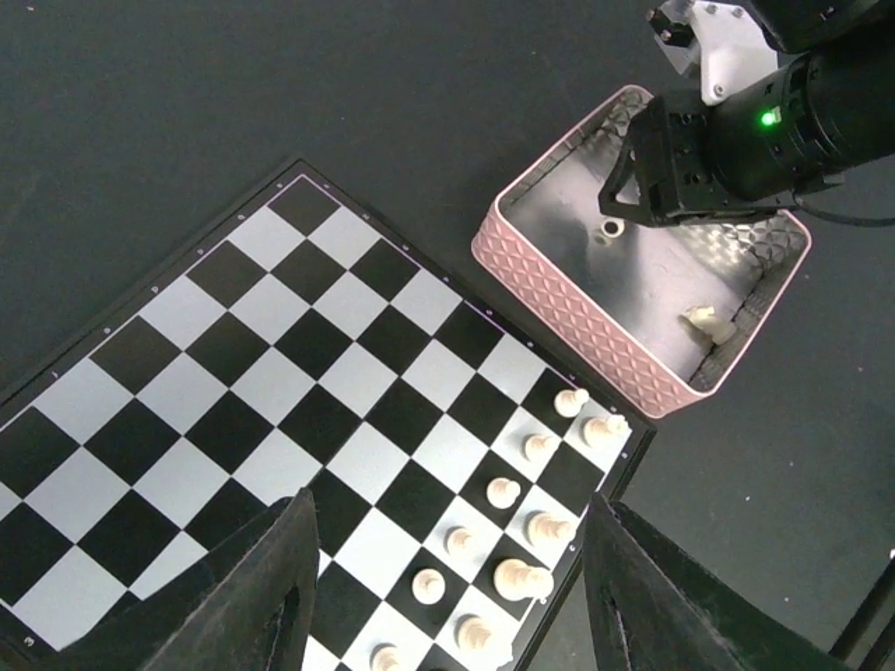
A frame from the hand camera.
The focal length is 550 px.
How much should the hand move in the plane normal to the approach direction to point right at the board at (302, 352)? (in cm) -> 8.4 centimetres to the left / 6.5 centimetres down
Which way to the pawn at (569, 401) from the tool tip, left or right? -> right
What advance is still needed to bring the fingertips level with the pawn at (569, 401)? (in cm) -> about 19.7 centimetres
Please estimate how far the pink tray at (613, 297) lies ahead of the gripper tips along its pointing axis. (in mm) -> about 279 millimetres
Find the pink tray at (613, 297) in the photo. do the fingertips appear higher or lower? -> lower
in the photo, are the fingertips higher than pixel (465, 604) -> yep
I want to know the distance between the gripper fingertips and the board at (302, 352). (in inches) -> about 8.7 inches
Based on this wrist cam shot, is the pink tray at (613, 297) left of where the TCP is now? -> nope
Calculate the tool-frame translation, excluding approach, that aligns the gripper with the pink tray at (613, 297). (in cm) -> 10.6 centimetres to the right / 6.4 centimetres down
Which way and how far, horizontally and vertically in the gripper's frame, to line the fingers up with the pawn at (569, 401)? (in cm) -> 6.5 centimetres to the right / 9.7 centimetres down
